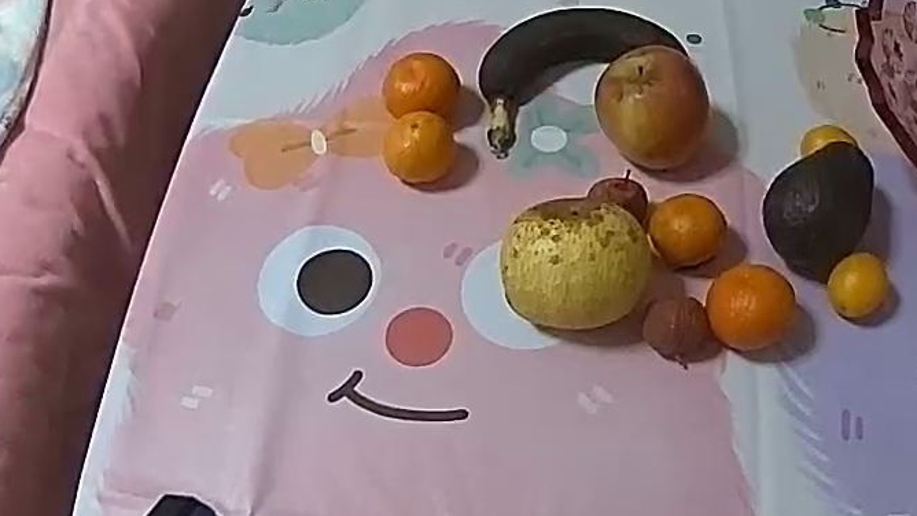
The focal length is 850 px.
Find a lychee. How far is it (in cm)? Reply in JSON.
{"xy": [677, 328], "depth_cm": 40.5}
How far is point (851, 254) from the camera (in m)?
0.429
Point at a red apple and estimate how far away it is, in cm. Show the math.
Position in the image: (651, 107)
Endpoints: (627, 53), (682, 164)
Size in the image = sqrt((682 - 627)^2 + (164 - 53)^2) = 124 px
Physical size: about 6.9 cm
Distance from the camera = focal length * physical size / size in the image = 850 * 6.9 / 124 = 47.3 cm
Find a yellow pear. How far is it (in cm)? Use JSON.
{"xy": [575, 264], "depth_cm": 38.6}
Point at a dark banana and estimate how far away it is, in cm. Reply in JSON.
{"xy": [562, 48], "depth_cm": 51.5}
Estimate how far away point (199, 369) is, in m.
0.404
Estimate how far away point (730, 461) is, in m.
0.391
